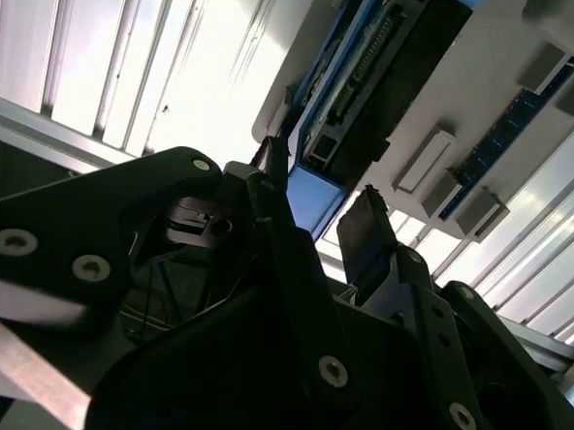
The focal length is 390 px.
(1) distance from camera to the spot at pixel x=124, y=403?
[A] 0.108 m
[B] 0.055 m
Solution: B
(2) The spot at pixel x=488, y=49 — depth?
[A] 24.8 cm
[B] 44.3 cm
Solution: A
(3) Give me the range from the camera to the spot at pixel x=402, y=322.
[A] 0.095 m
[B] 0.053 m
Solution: A
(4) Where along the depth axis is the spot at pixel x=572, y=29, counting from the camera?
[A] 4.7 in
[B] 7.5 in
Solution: A
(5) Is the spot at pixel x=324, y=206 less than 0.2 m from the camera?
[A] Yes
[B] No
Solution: A
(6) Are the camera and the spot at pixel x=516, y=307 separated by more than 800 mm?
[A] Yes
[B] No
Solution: B
